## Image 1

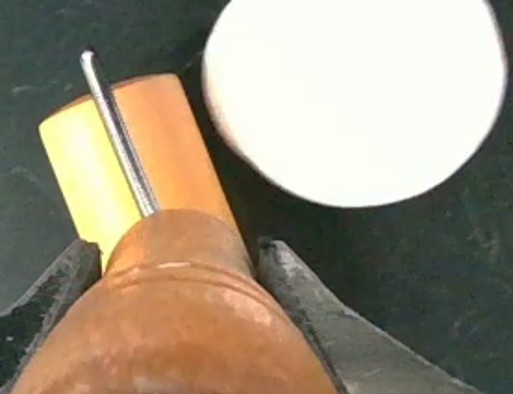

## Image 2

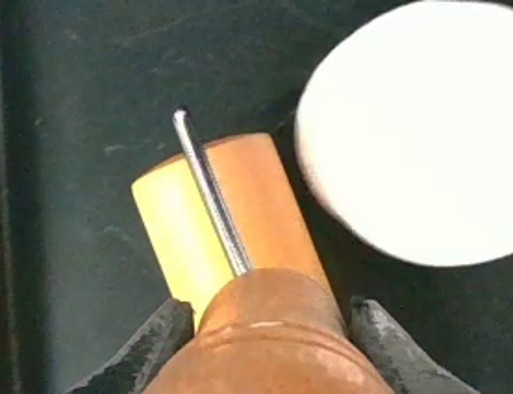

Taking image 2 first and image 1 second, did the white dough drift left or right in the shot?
left
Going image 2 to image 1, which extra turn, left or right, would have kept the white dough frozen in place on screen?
left
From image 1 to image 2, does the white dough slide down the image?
yes
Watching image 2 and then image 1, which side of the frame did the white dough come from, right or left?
right
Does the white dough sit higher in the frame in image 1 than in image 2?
yes
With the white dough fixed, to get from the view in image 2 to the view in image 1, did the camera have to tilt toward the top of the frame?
no
